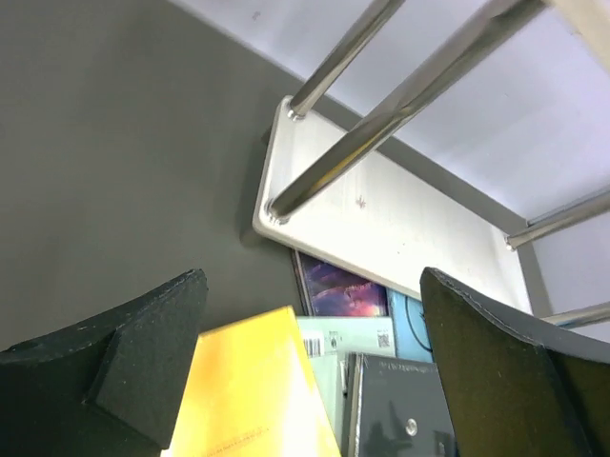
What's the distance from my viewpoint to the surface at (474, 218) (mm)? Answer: 621 millimeters
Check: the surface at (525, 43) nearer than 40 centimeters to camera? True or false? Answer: false
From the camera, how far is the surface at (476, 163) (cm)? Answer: 79.7 centimeters
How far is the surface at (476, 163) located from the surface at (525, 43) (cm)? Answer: 27.4 centimeters
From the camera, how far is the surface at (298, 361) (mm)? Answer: 323 millimeters
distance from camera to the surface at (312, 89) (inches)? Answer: 17.0 inches
